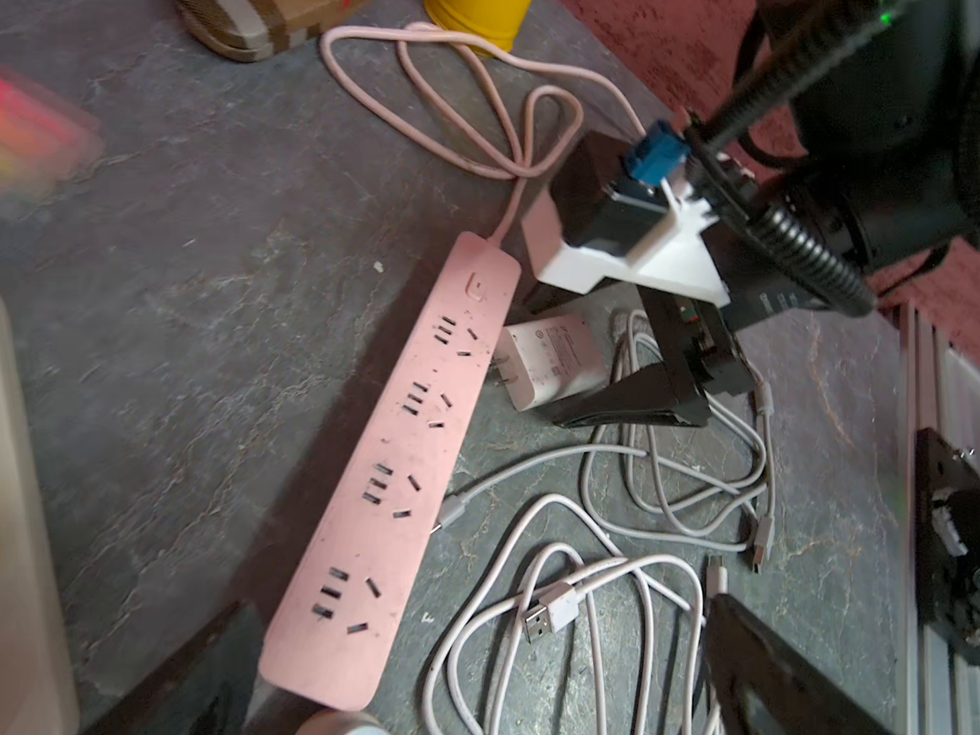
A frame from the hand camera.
**Viewed upside down, would the pink power strip look higher in the photo than the white charger block seen at (x=550, y=362)?
A: no B: yes**
B

**If someone denied that the pink power strip is nearer the camera than the white charger block seen at (x=550, y=362), would they be right or wrong?
A: right B: wrong**
B

**If the two objects were slid sideways until they lined up along the camera's line of sight, which would block the other from view, the pink power strip or the white charger block seen at (x=550, y=362)?
A: the white charger block B: the pink power strip**
B

**If every pixel's x is replaced by the image width minus x, which side of the pink power strip does the white charger block seen at (x=550, y=362) land on, left or right?
A: right B: left**
B

**Is the white charger block seen at (x=550, y=362)'s center x pixel coordinate greater than the pink power strip's?
A: no B: yes**
B

